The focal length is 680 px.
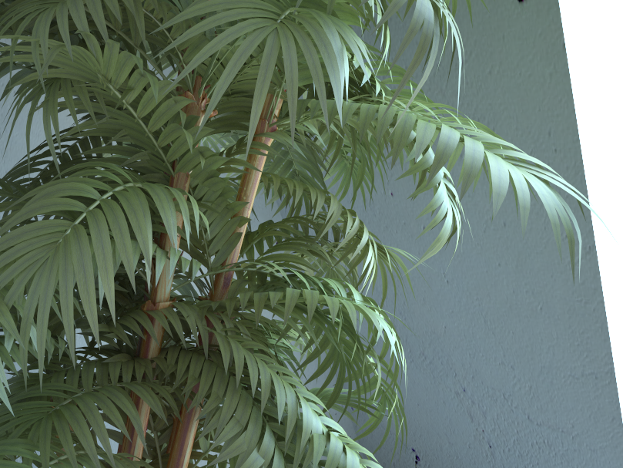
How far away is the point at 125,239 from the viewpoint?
62 cm

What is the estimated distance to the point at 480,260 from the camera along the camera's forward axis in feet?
5.91

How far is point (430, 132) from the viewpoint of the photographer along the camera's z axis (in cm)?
63

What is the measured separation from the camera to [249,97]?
1.00 meters

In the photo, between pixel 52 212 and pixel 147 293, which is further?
pixel 147 293

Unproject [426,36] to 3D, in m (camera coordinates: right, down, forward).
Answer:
(0.08, -0.14, 0.50)

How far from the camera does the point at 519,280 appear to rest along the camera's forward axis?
1736 mm

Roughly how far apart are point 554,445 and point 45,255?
1715mm

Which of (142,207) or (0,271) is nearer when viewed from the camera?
(0,271)

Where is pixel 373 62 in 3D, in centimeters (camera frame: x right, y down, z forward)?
(10, -28, 114)

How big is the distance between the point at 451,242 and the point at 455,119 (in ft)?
2.74

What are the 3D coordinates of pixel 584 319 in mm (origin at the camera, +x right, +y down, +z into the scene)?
(648, 203, 1649)

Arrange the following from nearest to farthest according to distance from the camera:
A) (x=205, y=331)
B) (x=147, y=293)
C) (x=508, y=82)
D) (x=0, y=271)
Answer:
(x=0, y=271)
(x=205, y=331)
(x=147, y=293)
(x=508, y=82)

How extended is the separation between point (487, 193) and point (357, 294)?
89cm

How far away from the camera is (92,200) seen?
953 mm

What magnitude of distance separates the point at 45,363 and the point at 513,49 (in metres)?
1.12

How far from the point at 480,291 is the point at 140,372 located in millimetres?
1241

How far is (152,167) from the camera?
84 centimetres

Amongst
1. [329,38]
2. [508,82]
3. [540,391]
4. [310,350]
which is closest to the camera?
[329,38]

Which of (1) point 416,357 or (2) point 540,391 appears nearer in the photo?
(2) point 540,391

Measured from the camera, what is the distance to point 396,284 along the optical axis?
210 centimetres

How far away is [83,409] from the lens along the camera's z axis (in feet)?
2.23

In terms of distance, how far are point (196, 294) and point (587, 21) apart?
95cm
